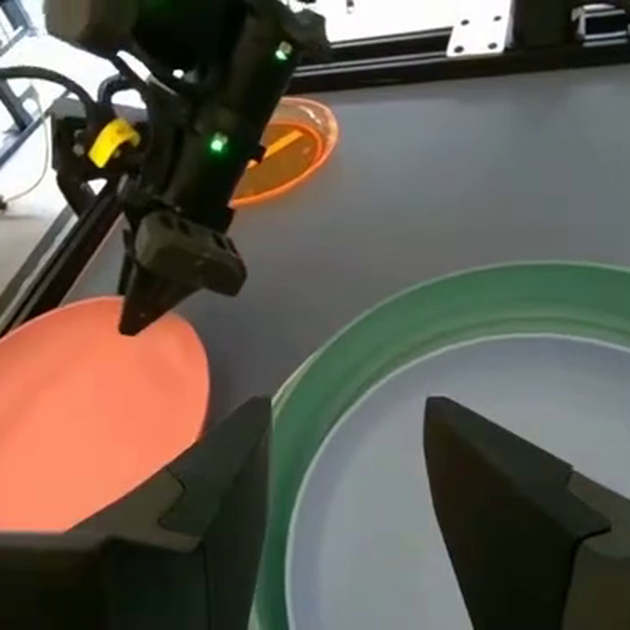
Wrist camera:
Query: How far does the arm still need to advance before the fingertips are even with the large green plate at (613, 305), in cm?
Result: ~17.3 cm
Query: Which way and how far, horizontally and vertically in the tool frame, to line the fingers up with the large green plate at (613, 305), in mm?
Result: Right by 150 mm and down by 34 mm
